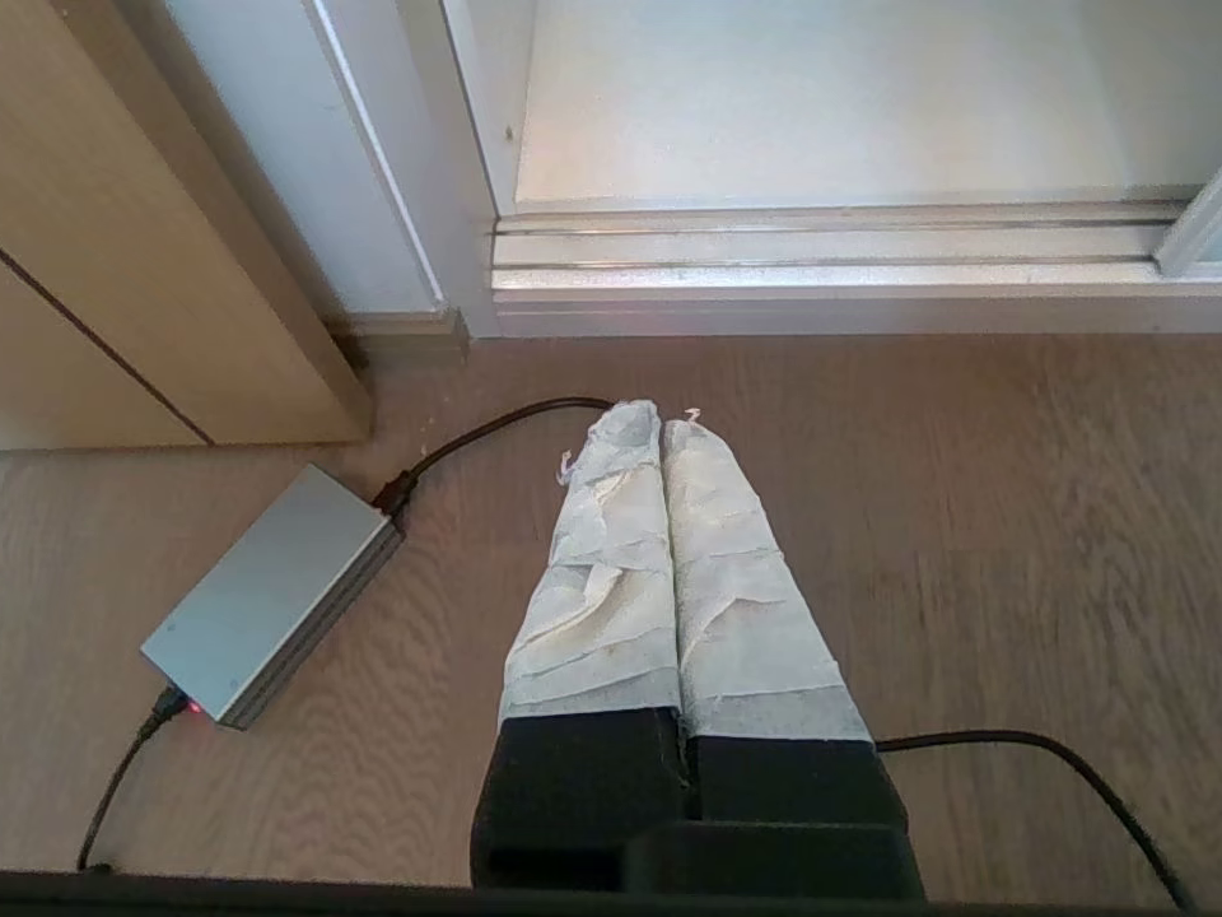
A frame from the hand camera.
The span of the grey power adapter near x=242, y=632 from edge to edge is 108 mm.
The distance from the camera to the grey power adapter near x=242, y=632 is 676 mm.
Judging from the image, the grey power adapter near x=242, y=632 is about 204 mm long.
